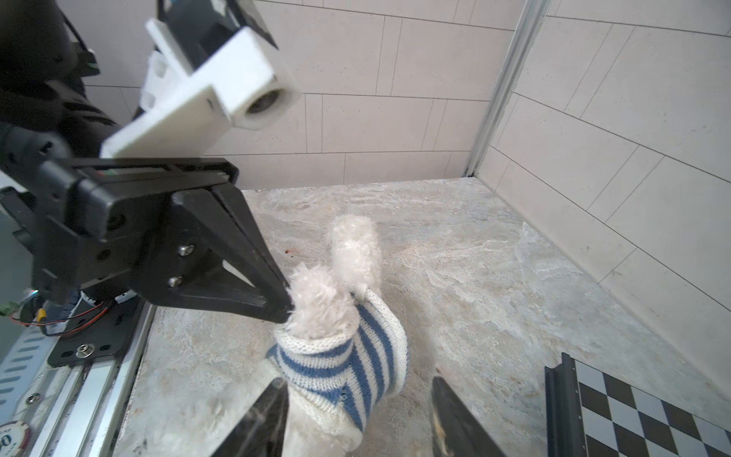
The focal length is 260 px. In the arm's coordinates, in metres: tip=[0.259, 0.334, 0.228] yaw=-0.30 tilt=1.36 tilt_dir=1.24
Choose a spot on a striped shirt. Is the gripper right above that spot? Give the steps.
Striped shirt: at (356, 356)
Where the gripper would land: below the picture
Offset right in the picture ≈ 0.013 m
Offset up in the picture ≈ 0.052 m
Picture right, in the arm's axes = (cos(yaw), sin(yaw)) = (cos(-0.30), sin(-0.30)) = (0.955, -0.296)
Picture up, in the arm's axes = (-sin(yaw), cos(yaw)) = (0.296, 0.955)
Move = offset right · picture right + offset up · picture up = 0.013 · (0.955, -0.296) + 0.052 · (0.296, 0.955) = (0.028, 0.046) m
Goal = tip + move = (0.259, 0.334) + (0.028, 0.046) = (0.287, 0.380) m
Length of the move = √(0.028² + 0.046²) = 0.054 m
Lined up (within 0.02 m)? 0.054 ≥ 0.02, so no
